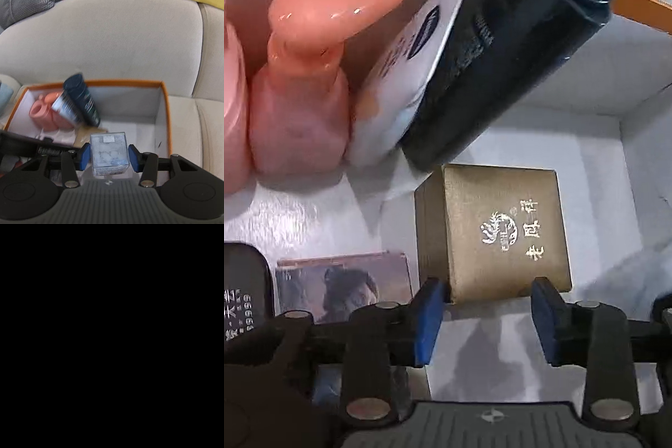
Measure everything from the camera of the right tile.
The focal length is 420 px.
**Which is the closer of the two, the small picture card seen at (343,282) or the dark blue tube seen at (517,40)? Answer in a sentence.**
From the camera's viewpoint, the closer of the small picture card seen at (343,282) and the dark blue tube seen at (517,40) is the dark blue tube.

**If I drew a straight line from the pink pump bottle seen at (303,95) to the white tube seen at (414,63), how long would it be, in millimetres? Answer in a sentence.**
The estimated distance from the white tube seen at (414,63) to the pink pump bottle seen at (303,95) is 45 millimetres.

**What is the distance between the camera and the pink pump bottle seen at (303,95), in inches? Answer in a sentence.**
The distance between the lens and the pink pump bottle seen at (303,95) is 5.2 inches.

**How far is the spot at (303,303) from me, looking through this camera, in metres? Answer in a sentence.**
Measured from the camera, the spot at (303,303) is 0.153 metres away.

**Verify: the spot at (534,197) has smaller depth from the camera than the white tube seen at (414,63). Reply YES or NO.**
NO

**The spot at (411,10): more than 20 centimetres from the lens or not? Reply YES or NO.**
NO

